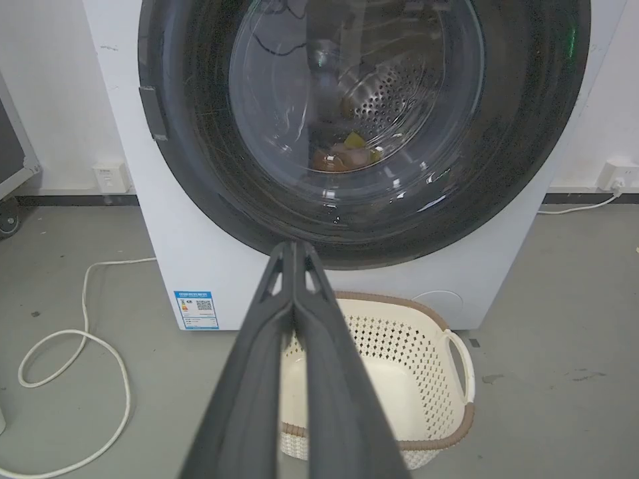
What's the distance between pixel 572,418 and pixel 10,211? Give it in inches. 59.8
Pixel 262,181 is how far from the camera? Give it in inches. 18.0
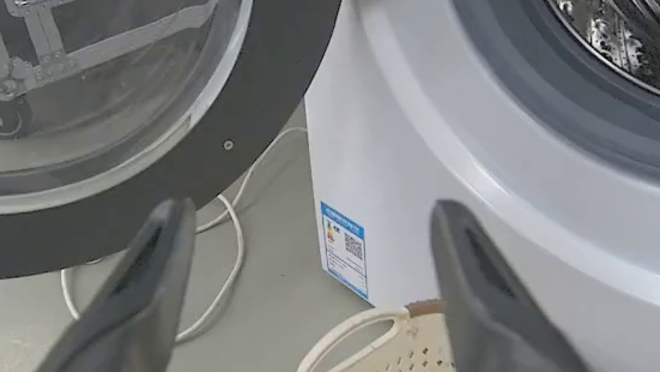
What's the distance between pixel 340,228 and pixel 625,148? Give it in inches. 12.9
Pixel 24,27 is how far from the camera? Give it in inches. 12.2
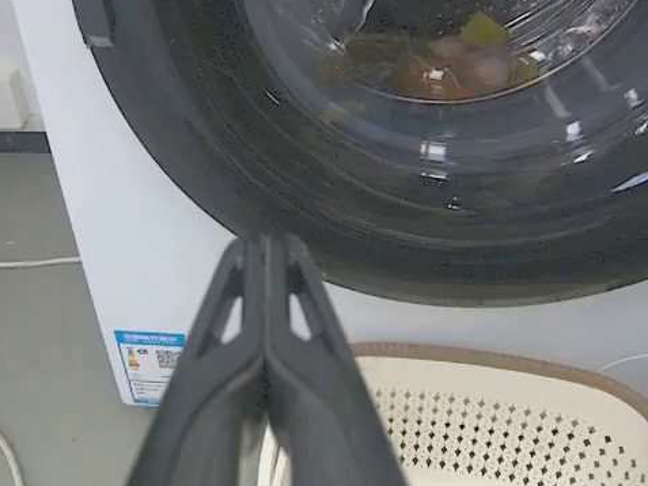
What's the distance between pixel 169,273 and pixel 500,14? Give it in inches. 13.1
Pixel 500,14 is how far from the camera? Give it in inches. 17.6
